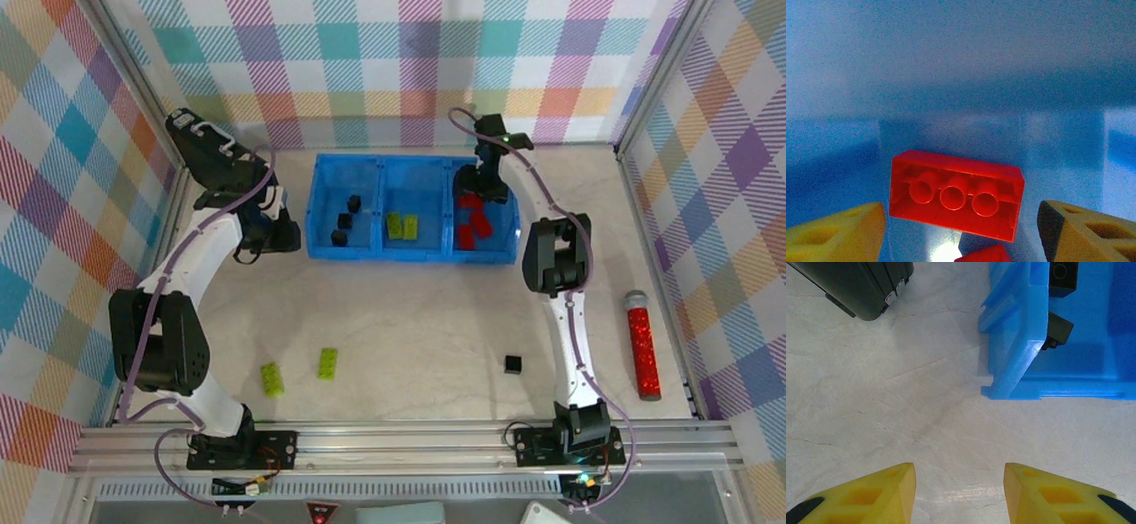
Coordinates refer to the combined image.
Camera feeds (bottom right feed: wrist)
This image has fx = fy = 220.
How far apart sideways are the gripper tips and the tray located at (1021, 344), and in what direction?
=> That's 3.1 cm right.
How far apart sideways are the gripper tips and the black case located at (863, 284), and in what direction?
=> That's 5.6 cm left.
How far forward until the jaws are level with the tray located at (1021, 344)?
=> Around 3.7 cm forward.
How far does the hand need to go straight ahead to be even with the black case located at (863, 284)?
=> 7.3 cm from the fingertips.
